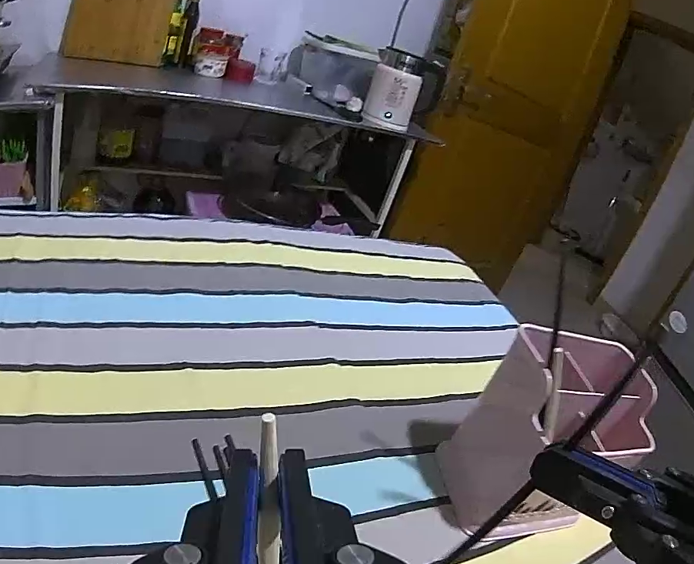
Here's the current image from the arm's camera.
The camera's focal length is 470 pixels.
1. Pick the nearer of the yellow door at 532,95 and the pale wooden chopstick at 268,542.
the pale wooden chopstick
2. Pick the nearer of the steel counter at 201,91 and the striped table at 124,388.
the striped table
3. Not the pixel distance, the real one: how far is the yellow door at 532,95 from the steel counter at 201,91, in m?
1.219 m
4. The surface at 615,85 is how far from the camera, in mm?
3047 mm
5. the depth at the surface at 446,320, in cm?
57.7 cm
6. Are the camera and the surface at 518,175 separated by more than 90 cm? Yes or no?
yes
